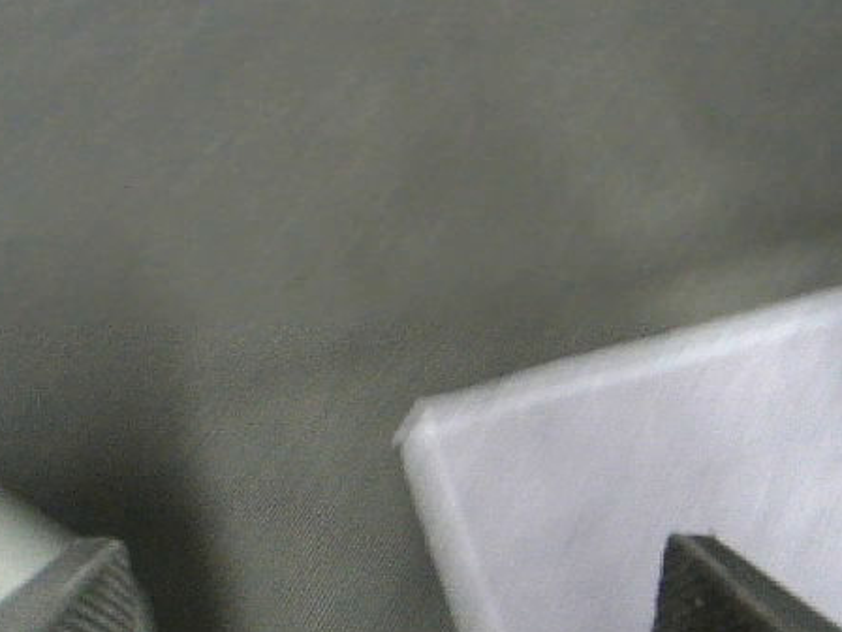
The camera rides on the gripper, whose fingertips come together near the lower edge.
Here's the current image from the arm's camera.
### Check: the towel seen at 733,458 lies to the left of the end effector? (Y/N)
N

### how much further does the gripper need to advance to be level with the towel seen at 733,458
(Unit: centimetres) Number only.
26.6

